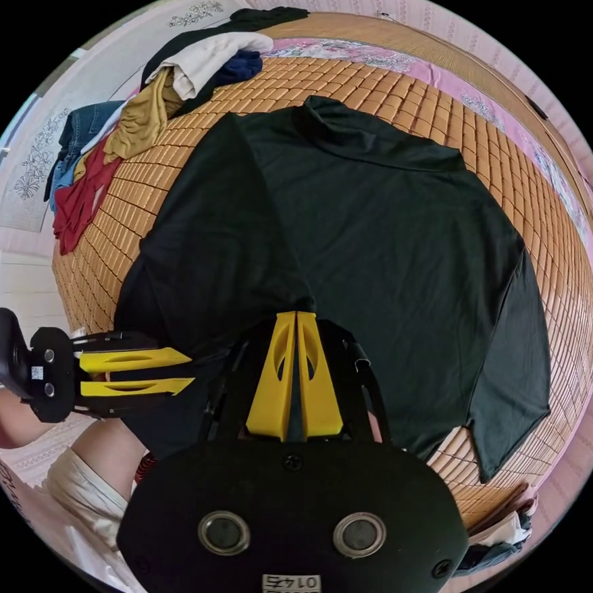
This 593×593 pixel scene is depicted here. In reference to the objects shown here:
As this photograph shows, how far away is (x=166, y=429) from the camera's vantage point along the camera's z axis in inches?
6.31

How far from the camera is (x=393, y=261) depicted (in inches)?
5.40

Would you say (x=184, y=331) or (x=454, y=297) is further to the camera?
(x=184, y=331)

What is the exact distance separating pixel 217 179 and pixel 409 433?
12.05 inches

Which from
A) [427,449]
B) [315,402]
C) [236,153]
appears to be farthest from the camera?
[236,153]

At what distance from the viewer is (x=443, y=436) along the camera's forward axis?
0.113 metres

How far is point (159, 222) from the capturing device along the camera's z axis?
6.83 inches

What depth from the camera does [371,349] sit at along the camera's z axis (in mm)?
137

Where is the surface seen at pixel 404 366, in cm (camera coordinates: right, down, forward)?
(8.7, 5.4, 13.1)

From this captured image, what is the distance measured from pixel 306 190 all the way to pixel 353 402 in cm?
16.0

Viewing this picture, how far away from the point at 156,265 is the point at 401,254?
9.28 inches

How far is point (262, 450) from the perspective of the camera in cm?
4.2

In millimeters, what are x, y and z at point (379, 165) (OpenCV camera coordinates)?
(74, -119, 138)

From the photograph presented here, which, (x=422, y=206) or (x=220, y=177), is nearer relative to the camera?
(x=422, y=206)

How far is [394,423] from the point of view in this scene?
4.95 inches

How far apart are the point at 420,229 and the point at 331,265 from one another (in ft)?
0.270

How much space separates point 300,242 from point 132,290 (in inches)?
7.99

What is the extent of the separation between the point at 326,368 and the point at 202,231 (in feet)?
0.555

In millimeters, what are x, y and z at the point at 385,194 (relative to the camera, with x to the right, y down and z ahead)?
(74, -87, 138)

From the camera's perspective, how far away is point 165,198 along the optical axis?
17.7 centimetres

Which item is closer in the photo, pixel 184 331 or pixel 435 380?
pixel 435 380

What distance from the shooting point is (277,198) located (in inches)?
6.17

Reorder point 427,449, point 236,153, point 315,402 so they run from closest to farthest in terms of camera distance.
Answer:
point 315,402 < point 427,449 < point 236,153
